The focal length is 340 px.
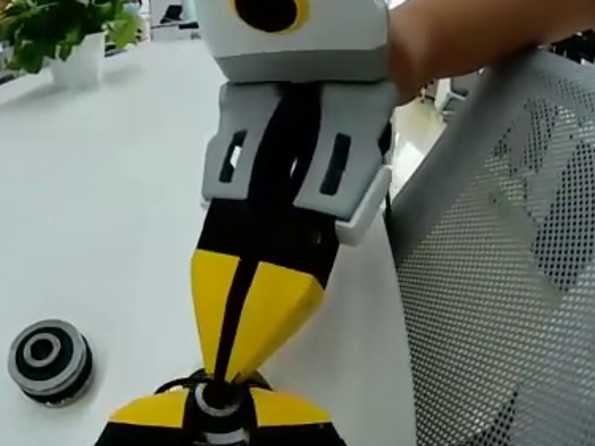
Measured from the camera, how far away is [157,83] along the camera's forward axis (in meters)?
0.611

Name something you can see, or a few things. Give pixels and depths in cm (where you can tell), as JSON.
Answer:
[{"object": "small metal wheel", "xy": [216, 418], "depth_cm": 10.8}, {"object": "mesh chair", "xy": [557, 299]}]

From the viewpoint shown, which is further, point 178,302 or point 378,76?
point 178,302

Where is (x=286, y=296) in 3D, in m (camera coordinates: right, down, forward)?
(-0.004, 0.025, 0.115)

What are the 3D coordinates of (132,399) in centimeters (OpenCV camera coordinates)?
(-7.1, 8.0, 12.2)

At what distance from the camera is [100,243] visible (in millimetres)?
202

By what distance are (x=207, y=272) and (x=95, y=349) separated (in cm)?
7.9

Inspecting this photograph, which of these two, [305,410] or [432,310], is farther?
[432,310]

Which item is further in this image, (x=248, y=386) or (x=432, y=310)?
(x=432, y=310)

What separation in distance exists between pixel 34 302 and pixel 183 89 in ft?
1.681

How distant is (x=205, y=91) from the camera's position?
0.557 meters

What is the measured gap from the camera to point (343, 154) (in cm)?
12.8

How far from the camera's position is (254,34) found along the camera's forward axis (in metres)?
0.107

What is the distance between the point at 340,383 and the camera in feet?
0.490

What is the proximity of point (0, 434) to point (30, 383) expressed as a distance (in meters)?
0.037

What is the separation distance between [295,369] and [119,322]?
0.095 metres

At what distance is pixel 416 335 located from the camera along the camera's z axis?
0.207 meters

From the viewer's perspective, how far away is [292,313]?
114 millimetres
